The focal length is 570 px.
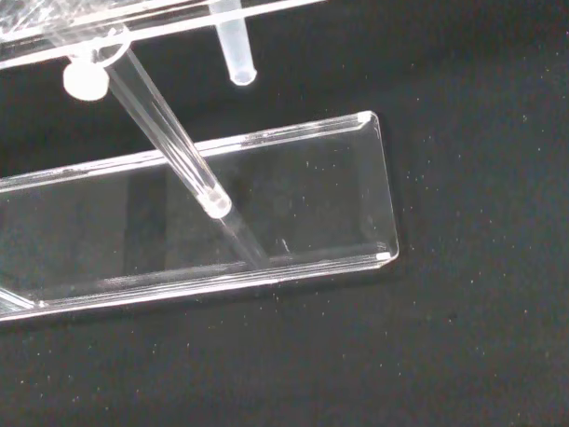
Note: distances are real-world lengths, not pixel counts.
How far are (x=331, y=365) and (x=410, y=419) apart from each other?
0.045 m

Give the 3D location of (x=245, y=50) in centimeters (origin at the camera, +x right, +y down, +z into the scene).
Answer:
(-1.5, -6.1, 21.4)

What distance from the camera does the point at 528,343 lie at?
0.892 ft

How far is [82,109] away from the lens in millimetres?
400

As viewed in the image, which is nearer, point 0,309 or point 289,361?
point 289,361

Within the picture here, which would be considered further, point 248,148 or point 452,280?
point 248,148

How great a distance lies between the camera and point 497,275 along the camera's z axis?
0.289 metres

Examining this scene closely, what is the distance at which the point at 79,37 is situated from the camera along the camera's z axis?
162 mm

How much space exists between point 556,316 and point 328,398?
11.6 centimetres

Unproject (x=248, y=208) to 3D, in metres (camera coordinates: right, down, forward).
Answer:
(-0.021, -0.003, 0.334)

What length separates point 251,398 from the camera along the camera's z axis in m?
0.288

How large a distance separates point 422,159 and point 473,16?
0.109 meters

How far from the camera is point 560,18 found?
0.349 metres

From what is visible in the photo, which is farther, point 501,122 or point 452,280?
point 501,122

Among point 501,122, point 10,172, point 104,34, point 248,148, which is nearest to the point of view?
point 104,34

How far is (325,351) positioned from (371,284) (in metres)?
0.042

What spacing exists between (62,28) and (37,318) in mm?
224

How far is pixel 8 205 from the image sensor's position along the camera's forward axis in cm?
37.4

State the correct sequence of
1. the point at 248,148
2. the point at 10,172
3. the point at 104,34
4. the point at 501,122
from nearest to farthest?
the point at 104,34, the point at 501,122, the point at 248,148, the point at 10,172

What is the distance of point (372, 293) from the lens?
0.298 metres

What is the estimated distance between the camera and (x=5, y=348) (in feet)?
1.085

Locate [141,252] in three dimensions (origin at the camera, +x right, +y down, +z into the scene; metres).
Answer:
(-0.085, 0.023, 0.337)

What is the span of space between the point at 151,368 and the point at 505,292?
0.615 ft
